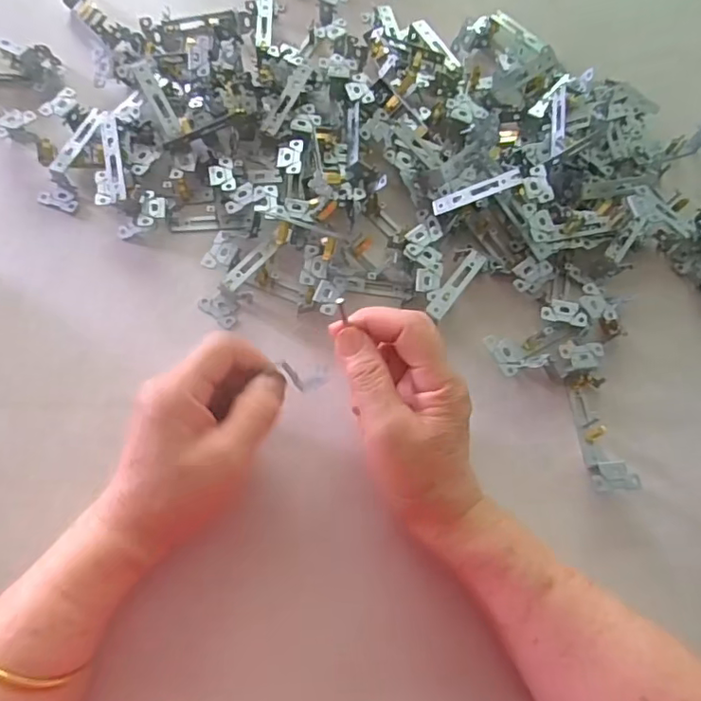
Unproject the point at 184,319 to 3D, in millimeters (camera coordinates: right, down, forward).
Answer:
(-126, -23, 419)

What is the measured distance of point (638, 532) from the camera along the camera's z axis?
0.384 m

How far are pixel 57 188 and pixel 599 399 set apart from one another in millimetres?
462

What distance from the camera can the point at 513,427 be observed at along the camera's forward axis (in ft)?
1.322

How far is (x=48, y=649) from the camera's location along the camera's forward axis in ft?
0.922

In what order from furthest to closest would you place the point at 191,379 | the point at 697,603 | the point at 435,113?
the point at 435,113 → the point at 697,603 → the point at 191,379

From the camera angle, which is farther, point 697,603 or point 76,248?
point 76,248

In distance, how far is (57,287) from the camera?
1.382 ft

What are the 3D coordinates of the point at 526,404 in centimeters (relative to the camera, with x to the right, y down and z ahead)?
(13.0, 4.0, 41.0)

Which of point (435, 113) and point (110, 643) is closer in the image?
point (110, 643)

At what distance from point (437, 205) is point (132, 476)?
294 mm

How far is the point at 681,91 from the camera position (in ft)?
1.703

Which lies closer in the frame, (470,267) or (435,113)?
(470,267)

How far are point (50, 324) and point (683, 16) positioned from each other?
2.216ft

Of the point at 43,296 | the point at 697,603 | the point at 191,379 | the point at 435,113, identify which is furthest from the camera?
the point at 435,113

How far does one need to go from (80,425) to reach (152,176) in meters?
0.212

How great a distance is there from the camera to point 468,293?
0.442 meters

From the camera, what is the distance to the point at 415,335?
0.320 meters

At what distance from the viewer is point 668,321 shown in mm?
443

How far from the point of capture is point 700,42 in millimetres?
551

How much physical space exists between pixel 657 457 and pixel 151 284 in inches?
15.83

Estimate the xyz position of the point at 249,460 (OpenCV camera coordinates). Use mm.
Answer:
(-58, 63, 318)

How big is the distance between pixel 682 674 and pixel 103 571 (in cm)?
30.9
